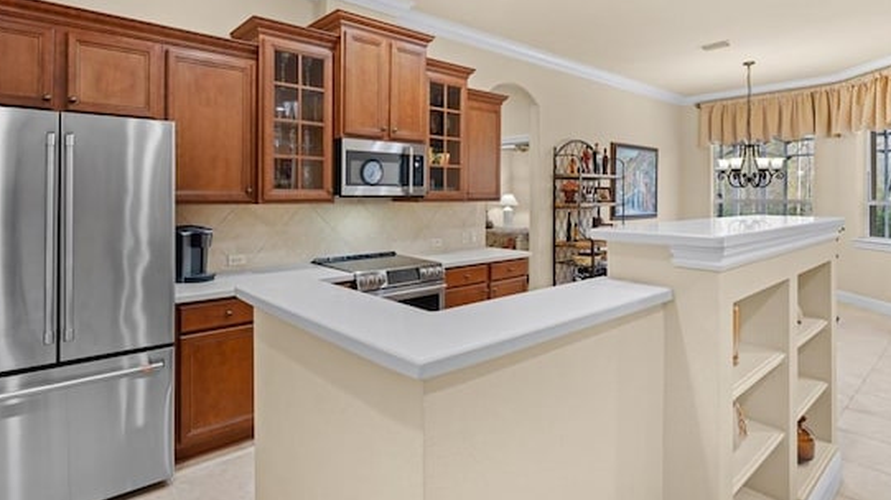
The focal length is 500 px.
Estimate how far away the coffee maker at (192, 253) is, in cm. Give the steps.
Opposite edges: (193, 224), (194, 282)
True span ≈ 32.8 cm
Span in pixels = sqrt((194 - 193)^2 + (282 - 224)^2) = 58 px
Depth = focal length * true span / span in pixels = 500 * 32.8 / 58 = 282.8 cm
